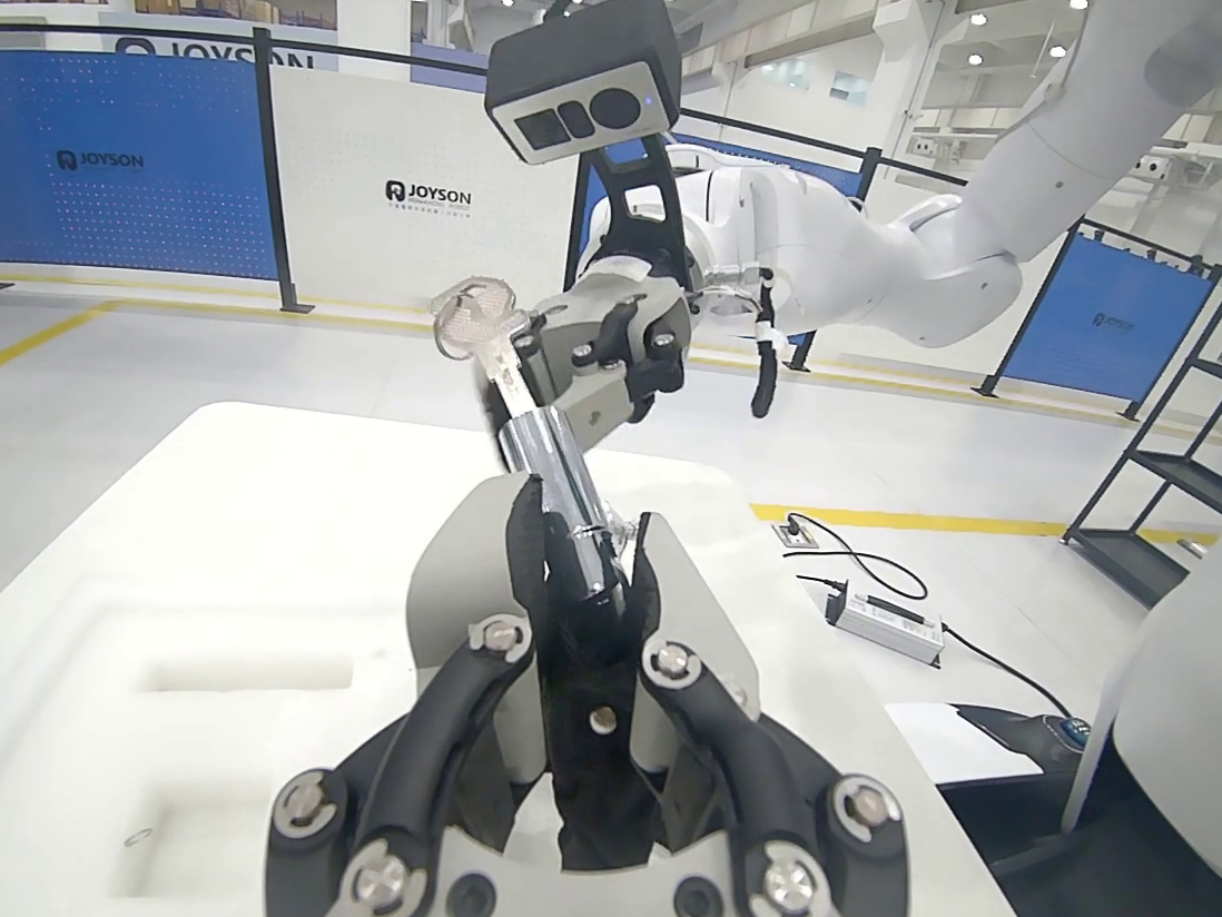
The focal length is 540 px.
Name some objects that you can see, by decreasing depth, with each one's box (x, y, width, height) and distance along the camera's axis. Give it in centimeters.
1. blue partition panel: [1004, 236, 208, 165], 332.4 cm
2. white partition panel: [273, 68, 303, 239], 254.1 cm
3. white power adapter: [825, 583, 119, 84], 131.5 cm

